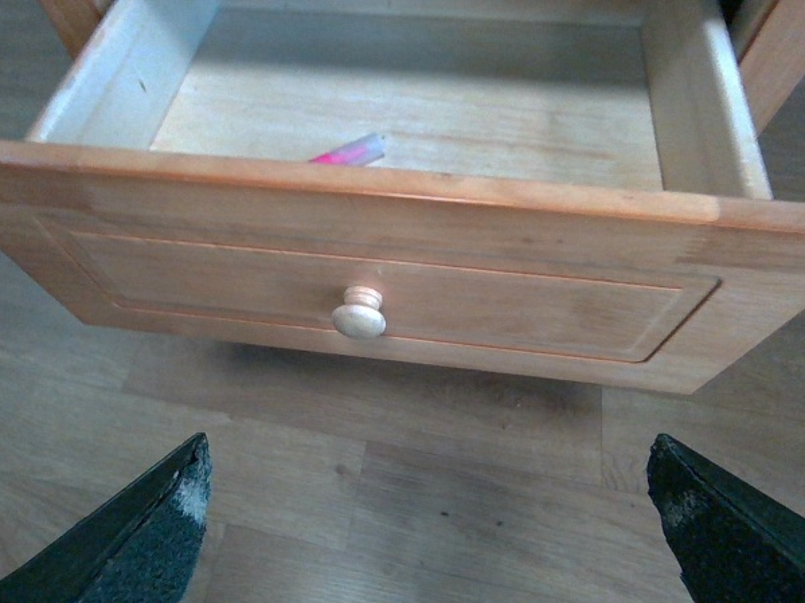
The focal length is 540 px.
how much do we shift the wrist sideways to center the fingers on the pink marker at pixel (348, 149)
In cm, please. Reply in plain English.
The arm's lateral step to align the jaws with the pink marker at pixel (348, 149) is 2.7 cm to the left.
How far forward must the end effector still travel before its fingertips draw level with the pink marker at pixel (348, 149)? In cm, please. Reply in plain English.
In the pointing direction, the distance still to close between the jaws and the pink marker at pixel (348, 149) is 28.6 cm.
